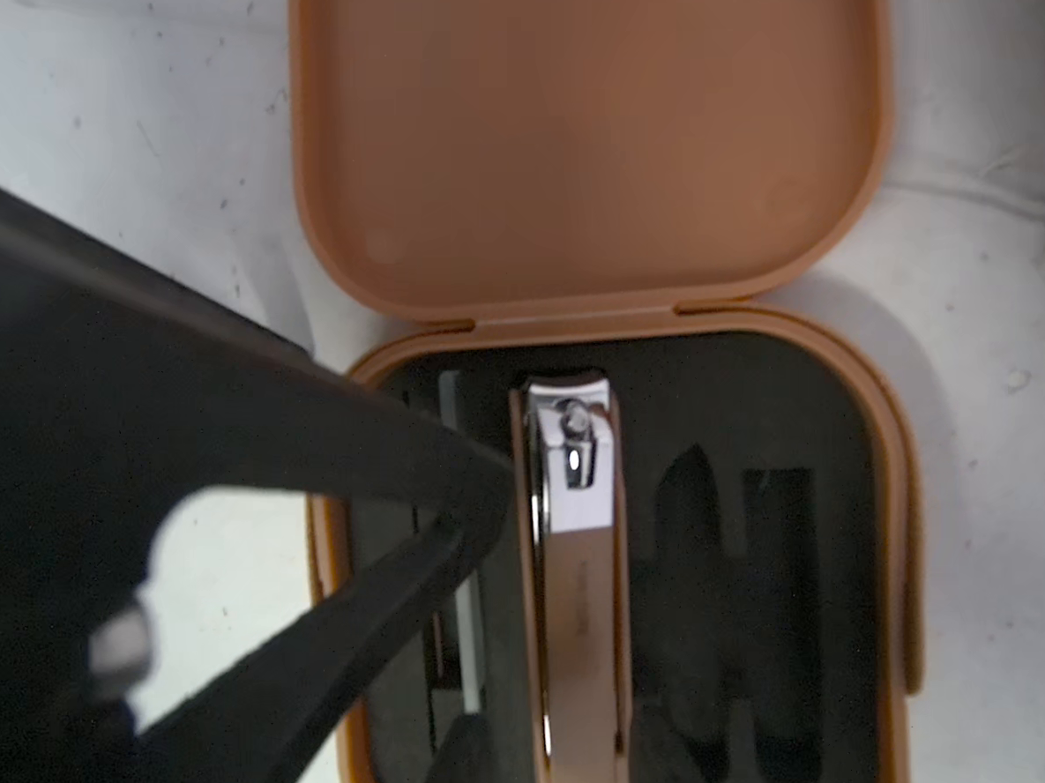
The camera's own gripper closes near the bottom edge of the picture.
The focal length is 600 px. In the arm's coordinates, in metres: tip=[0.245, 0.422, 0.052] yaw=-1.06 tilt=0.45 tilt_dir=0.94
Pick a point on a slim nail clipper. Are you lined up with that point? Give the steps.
Slim nail clipper: pixel (577, 586)
Where the gripper would land: (568, 710)
Gap right in the picture ≈ 0.001 m
Gap up in the picture ≈ 0.021 m
Picture right, in the arm's axes = (cos(yaw), sin(yaw)) = (cos(-1.06), sin(-1.06)) = (0.489, -0.872)
Picture up, in the arm's axes = (-sin(yaw), cos(yaw)) = (0.872, 0.489)
Move = gap right × picture right + gap up × picture up = 0.001 × (0.489, -0.872) + 0.021 × (0.872, 0.489) = (0.019, 0.009) m
New position = tip + move = (0.245, 0.422) + (0.019, 0.009) = (0.264, 0.431) m
Distance to move = √(0.019² + 0.009²) = 0.021 m
Lined up (within 0.02 m)? 0.021 ≥ 0.02, so no
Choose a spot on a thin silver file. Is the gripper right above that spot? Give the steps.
Thin silver file: pixel (472, 622)
Where the gripper would land: (568, 710)
Gap right in the picture ≈ -0.020 m
Gap up in the picture ≈ 0.012 m
Picture right, in the arm's axes = (cos(yaw), sin(yaw)) = (cos(-1.06), sin(-1.06)) = (0.489, -0.872)
Picture up, in the arm's axes = (-sin(yaw), cos(yaw)) = (0.872, 0.489)
Move = gap right × picture right + gap up × picture up = -0.020 × (0.489, -0.872) + 0.012 × (0.872, 0.489) = (0.001, 0.023) m
New position = tip + move = (0.245, 0.422) + (0.001, 0.023) = (0.246, 0.445) m
Distance to move = √(0.001² + 0.023²) = 0.023 m
Lined up (within 0.02 m)? 0.023 ≥ 0.02, so no
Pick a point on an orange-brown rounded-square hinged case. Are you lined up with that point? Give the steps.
Orange-brown rounded-square hinged case: pixel (897, 586)
Where the gripper would land: (568, 710)
Gap right in the picture ≈ 0.055 m
Gap up in the picture ≈ 0.023 m
Picture right, in the arm's axes = (cos(yaw), sin(yaw)) = (cos(-1.06), sin(-1.06)) = (0.489, -0.872)
Picture up, in the arm's axes = (-sin(yaw), cos(yaw)) = (0.872, 0.489)
Move = gap right × picture right + gap up × picture up = 0.055 × (0.489, -0.872) + 0.023 × (0.872, 0.489) = (0.047, -0.037) m
New position = tip + move = (0.245, 0.422) + (0.047, -0.037) = (0.292, 0.385) m
Distance to move = √(0.047² + (-0.037)²) = 0.060 m
Lined up (within 0.02 m)? 0.060 ≥ 0.02, so no
